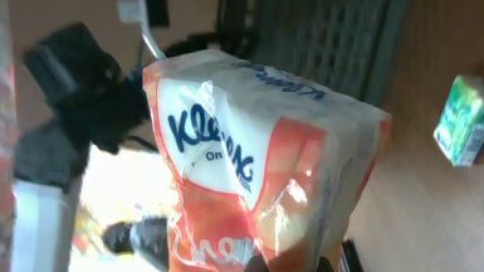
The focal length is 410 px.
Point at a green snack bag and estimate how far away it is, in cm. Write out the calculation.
Position in the image: (474, 103)
Edge pixels: (446, 157), (483, 82)
Apparent size = √((483 - 446)² + (157 - 82)²) = 84 px
Real size ≈ 8.0 cm
Depth = focal length × real size / apparent size = 410 × 8.0 / 84 = 39.0 cm
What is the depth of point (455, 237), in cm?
42.4
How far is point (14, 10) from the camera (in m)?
0.998
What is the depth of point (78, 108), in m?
0.436
